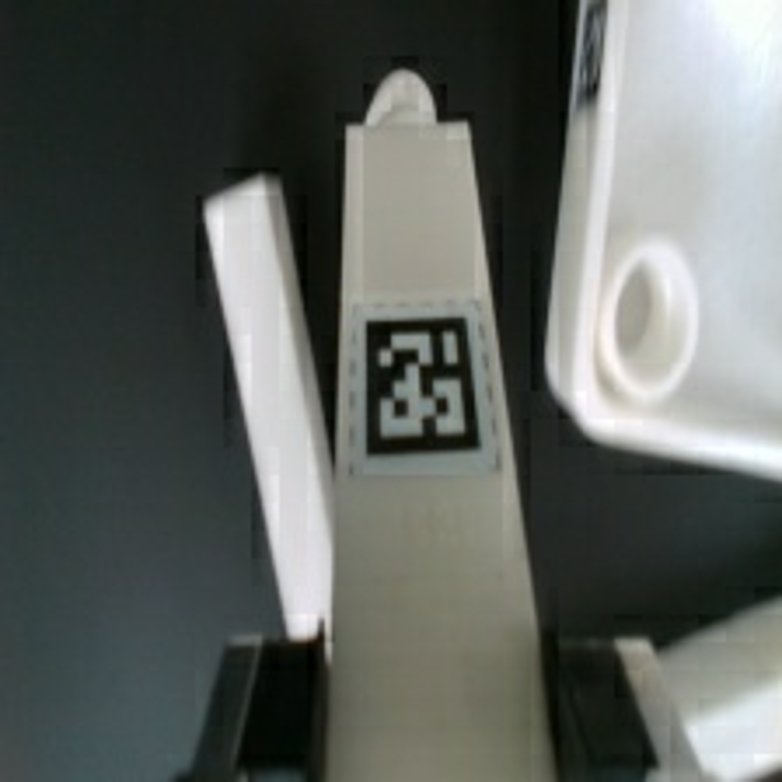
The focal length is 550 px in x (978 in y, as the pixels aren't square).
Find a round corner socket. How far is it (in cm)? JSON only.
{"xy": [647, 322], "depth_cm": 21.2}
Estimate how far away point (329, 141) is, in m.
0.209
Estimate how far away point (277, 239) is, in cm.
18.8
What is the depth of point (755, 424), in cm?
21.0
